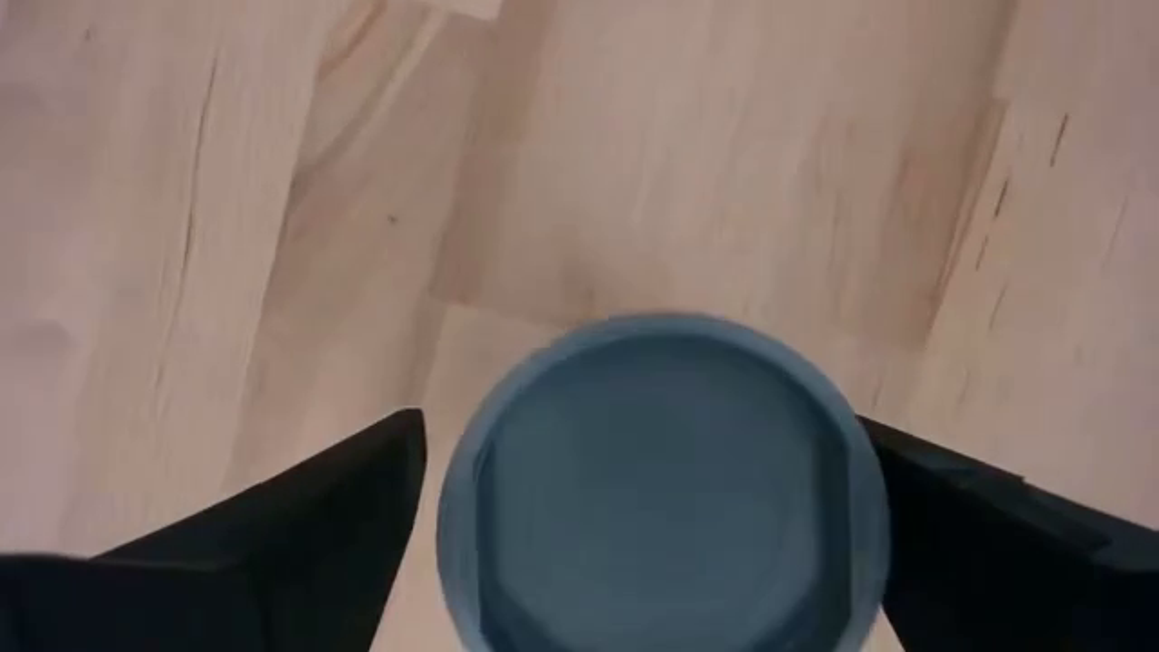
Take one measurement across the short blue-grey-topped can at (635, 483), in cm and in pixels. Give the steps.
Real span: about 6.5 cm
Endpoints: (446, 483), (882, 483)
Span in the image = 882 - 446 = 436 px
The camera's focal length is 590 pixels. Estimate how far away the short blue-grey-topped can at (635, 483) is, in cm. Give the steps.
Depth = focal length * real span / span in the image = 590 * 6.5 / 436 = 8.8 cm
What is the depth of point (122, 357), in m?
0.172
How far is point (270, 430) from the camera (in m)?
0.172
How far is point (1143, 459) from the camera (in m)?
0.165
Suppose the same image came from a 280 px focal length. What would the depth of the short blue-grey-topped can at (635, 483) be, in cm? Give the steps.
Depth = focal length * real span / span in the image = 280 * 6.5 / 436 = 4.2 cm
